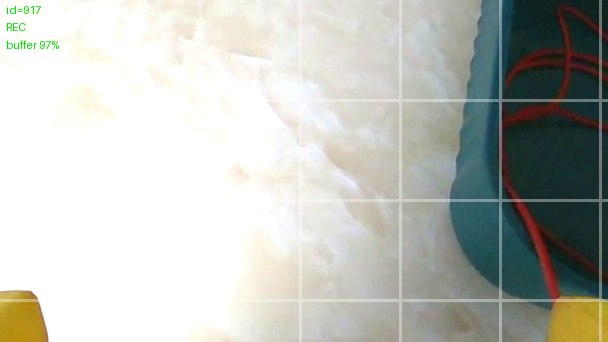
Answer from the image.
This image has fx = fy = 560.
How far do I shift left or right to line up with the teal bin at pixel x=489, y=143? 7.7 centimeters right
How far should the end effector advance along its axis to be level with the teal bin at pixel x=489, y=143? 12.6 centimeters
